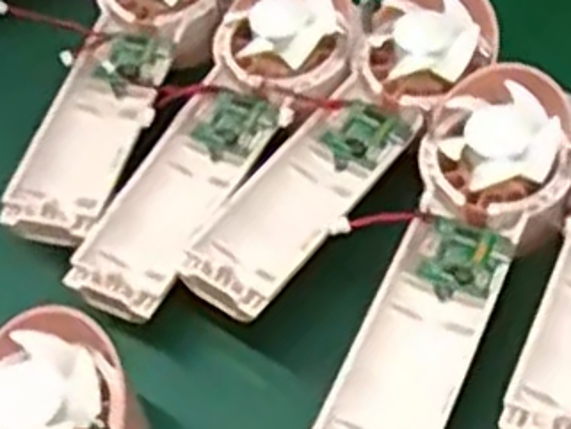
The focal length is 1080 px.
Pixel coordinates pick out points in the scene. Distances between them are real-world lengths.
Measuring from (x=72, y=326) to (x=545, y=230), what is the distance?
182 millimetres

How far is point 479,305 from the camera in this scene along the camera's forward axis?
1.333 ft

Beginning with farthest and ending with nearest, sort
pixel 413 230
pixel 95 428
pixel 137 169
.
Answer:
pixel 137 169 → pixel 413 230 → pixel 95 428

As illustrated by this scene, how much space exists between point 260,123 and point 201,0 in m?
0.09

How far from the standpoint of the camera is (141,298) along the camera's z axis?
1.398 feet

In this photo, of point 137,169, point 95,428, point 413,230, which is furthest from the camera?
point 137,169

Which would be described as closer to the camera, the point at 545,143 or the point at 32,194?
the point at 545,143

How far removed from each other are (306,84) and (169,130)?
6.2cm

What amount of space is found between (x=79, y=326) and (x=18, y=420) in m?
0.04

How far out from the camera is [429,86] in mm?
462

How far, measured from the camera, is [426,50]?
0.46 metres

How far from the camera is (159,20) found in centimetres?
51.1

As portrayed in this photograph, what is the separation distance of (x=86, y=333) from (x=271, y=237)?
0.08 meters

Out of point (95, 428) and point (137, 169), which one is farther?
point (137, 169)

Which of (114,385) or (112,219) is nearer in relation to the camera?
(114,385)

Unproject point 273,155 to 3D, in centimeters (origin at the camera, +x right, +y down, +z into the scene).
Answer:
(-0.5, -2.4, 45.1)

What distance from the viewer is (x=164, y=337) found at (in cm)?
43.0

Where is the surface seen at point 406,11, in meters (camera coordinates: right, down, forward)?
(0.053, -0.089, 0.469)

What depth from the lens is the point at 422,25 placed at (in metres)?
0.46

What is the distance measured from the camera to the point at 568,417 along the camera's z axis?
0.35 meters

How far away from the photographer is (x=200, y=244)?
0.43 m

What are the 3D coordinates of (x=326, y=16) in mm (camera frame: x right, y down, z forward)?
(18, -88, 477)

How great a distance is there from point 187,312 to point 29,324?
60mm
